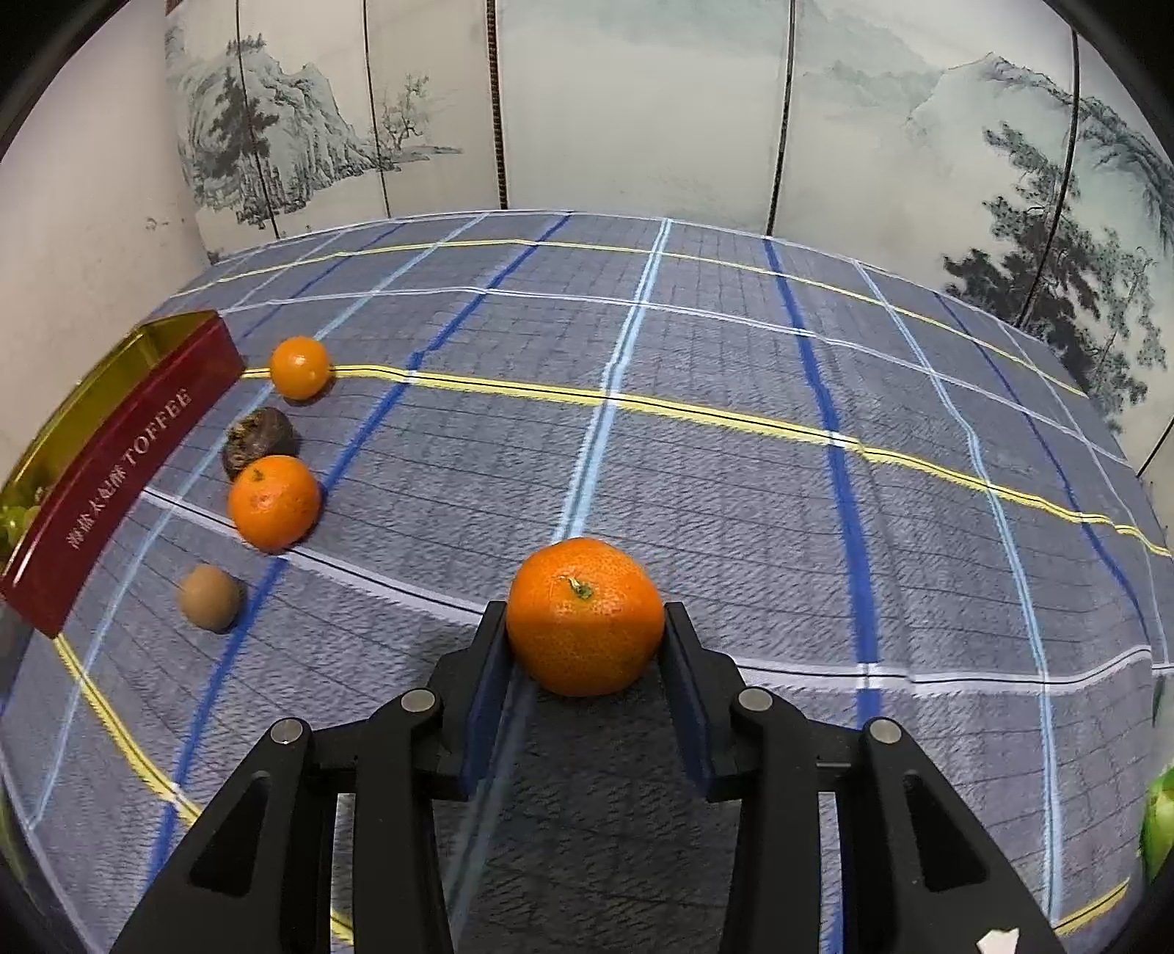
Input: Listing the mandarin at (585, 614) and the small tan fruit at (210, 594) by position from left to right, someone accidentally reversed the order. Which ended up last, the small tan fruit at (210, 594) or the mandarin at (585, 614)?
Output: The small tan fruit.
Input: Which way, left or right in the camera view, would the small tan fruit at (210, 594) need to slide to close the horizontal gap with the mandarin at (585, 614)?
Output: Right.
